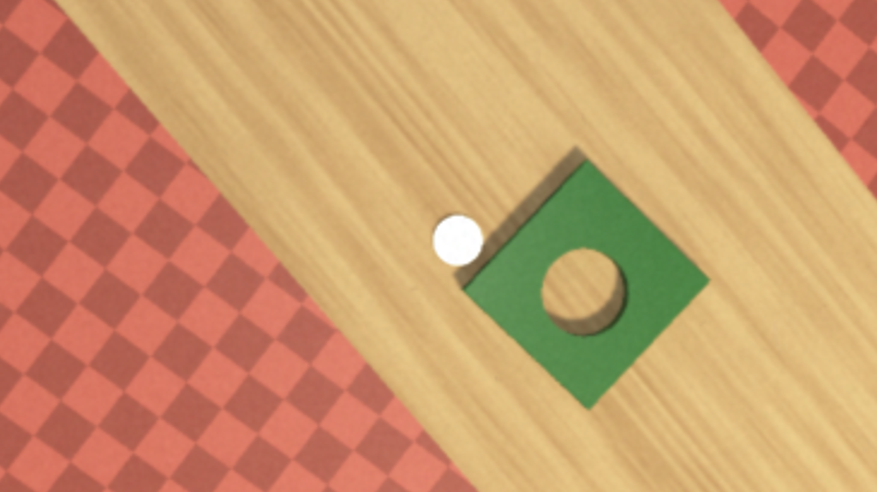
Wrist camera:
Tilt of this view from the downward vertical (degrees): 4
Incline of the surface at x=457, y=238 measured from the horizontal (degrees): 0
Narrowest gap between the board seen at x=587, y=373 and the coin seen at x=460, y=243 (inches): 0.2
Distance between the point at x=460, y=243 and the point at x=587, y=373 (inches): 2.8
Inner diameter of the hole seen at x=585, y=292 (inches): 1.4
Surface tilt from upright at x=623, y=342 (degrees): 89
